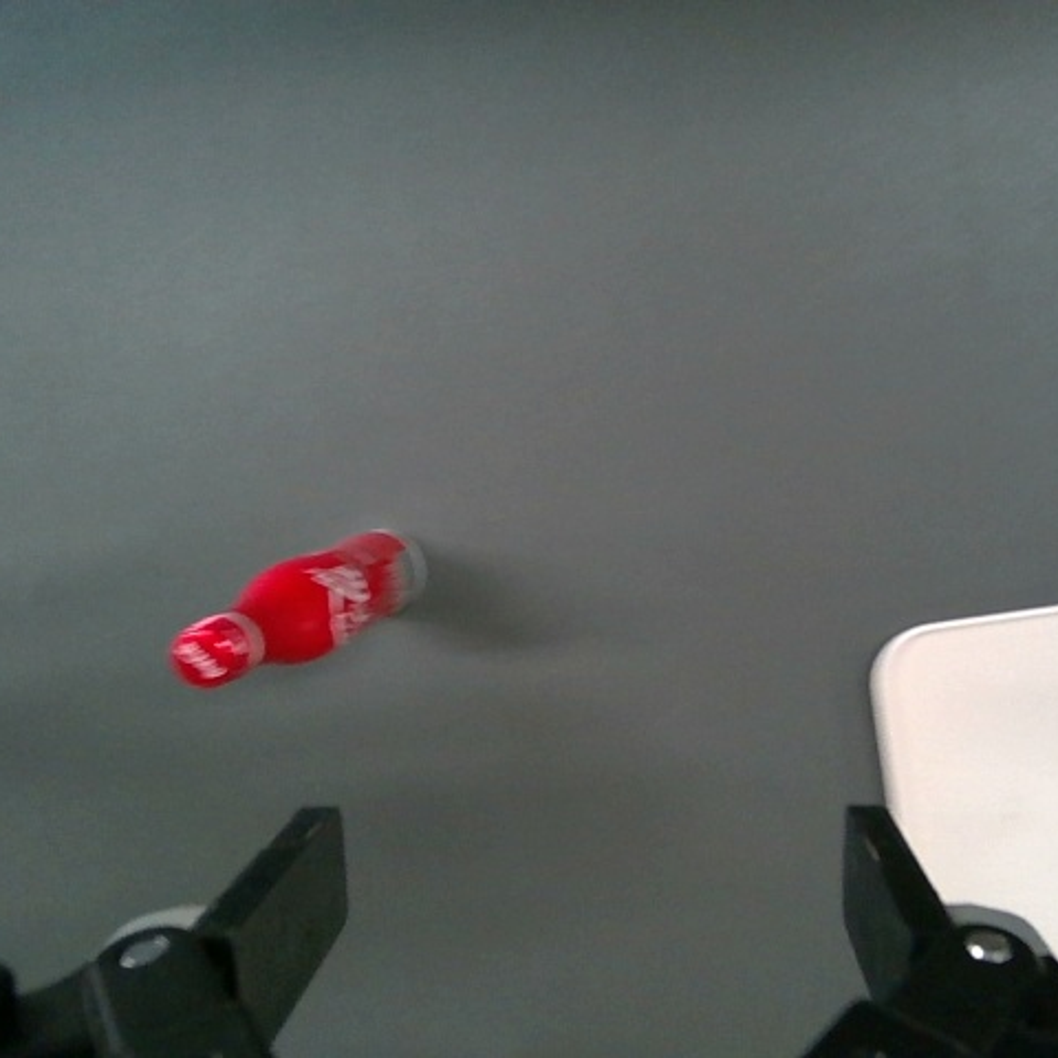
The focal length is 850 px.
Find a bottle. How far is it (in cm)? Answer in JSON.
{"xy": [303, 607], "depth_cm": 40.0}
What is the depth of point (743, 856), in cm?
53.1
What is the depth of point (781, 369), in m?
0.49
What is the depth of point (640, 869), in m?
0.54
